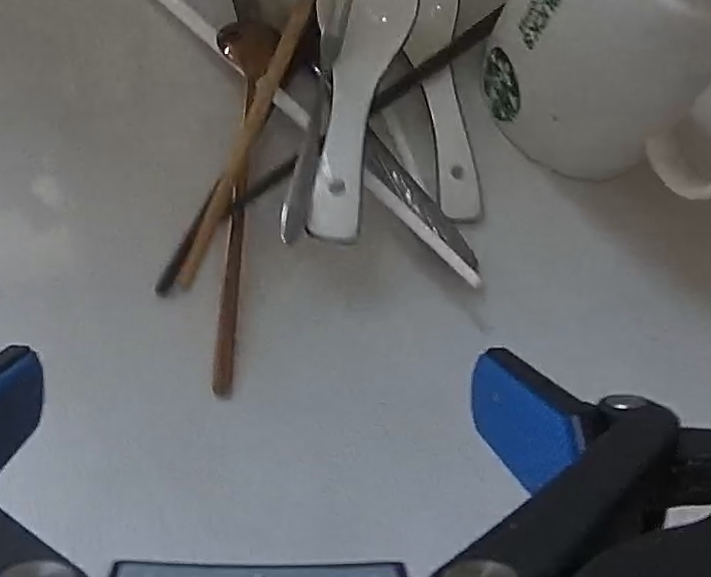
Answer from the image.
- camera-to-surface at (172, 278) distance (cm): 26.3
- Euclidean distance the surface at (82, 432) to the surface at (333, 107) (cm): 15.0
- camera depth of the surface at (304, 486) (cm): 24.9
